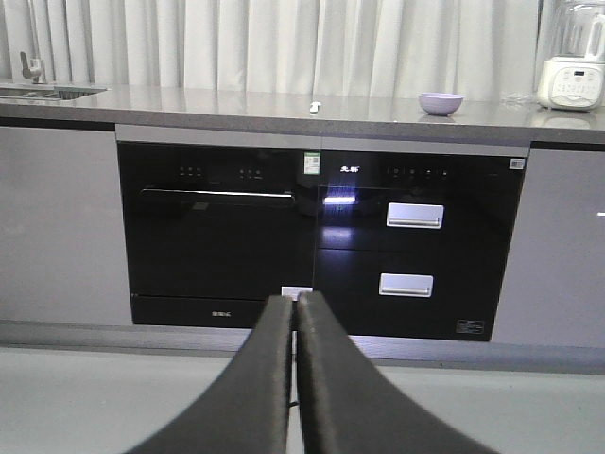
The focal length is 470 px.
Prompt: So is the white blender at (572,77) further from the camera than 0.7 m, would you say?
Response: yes

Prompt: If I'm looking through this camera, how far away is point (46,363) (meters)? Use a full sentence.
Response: The range from the camera to point (46,363) is 1.52 m.

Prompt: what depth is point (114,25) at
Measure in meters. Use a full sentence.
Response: Point (114,25) sits 1.90 m from the camera.

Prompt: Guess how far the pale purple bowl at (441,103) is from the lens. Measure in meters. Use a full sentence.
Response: From the lens, the pale purple bowl at (441,103) is about 1.38 m away.

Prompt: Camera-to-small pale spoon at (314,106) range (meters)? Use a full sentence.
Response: Looking through the camera, the small pale spoon at (314,106) is about 1.47 m away.

